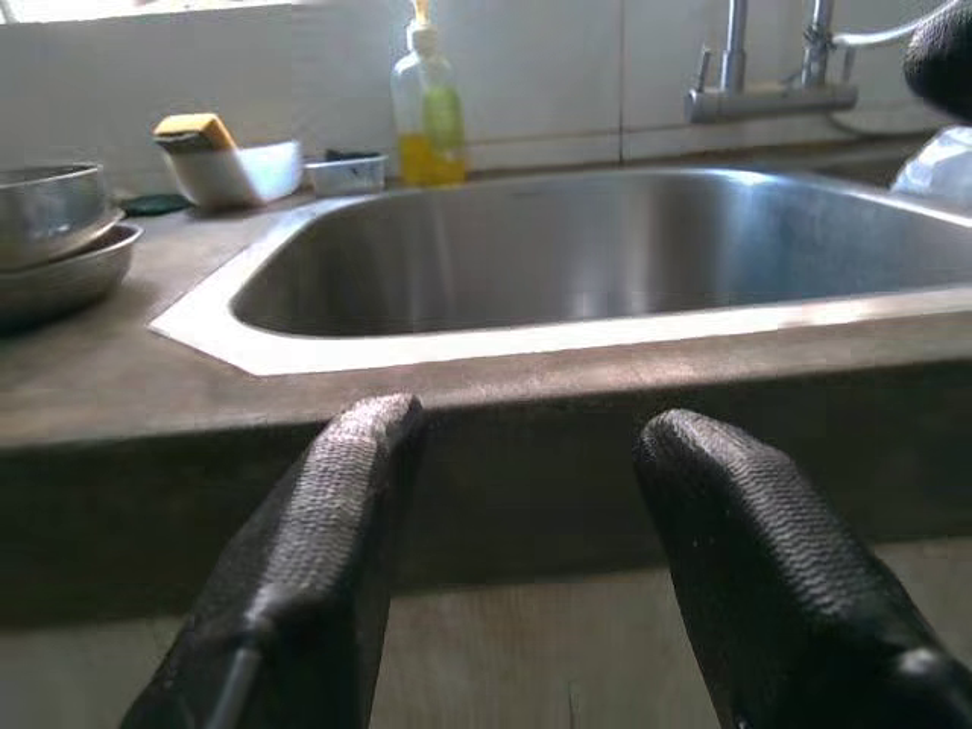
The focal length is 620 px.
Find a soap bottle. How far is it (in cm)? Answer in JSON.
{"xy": [427, 111], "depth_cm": 61.5}
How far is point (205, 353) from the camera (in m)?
0.252
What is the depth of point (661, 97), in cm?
68.7
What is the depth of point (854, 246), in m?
0.465
